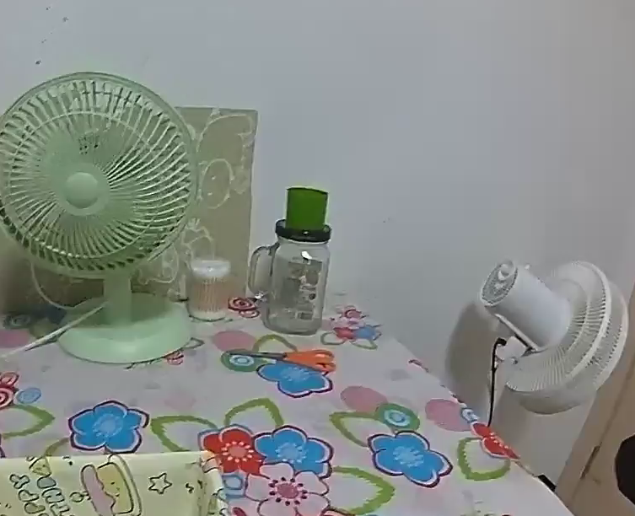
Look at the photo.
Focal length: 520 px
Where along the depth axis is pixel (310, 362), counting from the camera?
approximately 61.2 cm
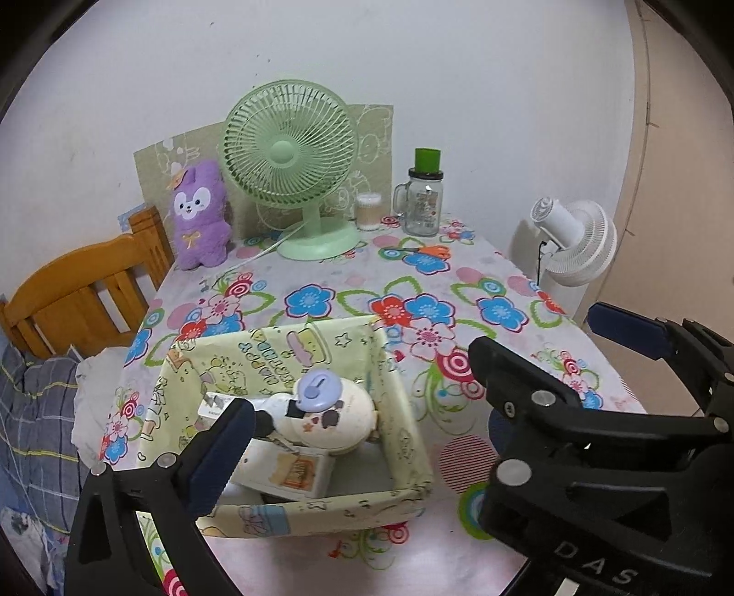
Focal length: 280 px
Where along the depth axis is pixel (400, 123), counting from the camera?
approximately 52.8 cm
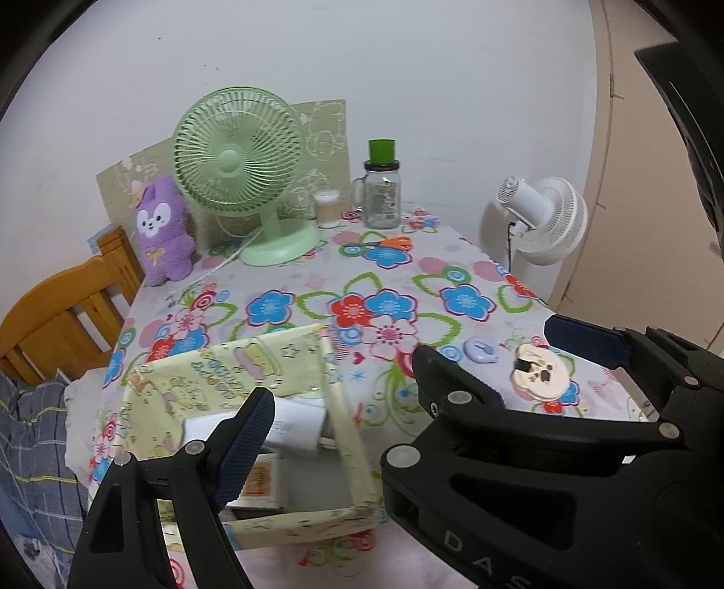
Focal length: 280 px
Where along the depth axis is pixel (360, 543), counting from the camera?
approximately 17.3 cm
